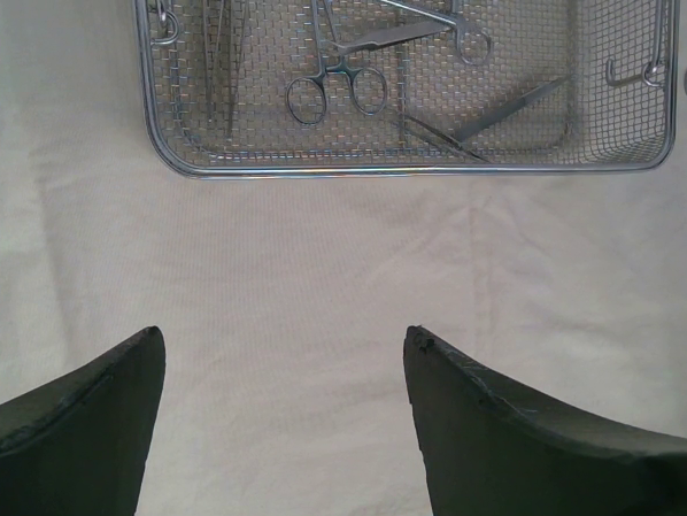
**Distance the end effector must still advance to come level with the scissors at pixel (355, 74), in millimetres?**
~231 millimetres

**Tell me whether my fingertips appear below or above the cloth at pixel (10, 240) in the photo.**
below

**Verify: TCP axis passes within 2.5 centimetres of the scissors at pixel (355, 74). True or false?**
false

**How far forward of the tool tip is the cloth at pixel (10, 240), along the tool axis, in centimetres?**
~10.9 centimetres

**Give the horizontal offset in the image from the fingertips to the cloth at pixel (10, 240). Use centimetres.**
left 15.3 centimetres

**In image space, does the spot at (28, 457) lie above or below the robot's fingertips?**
below

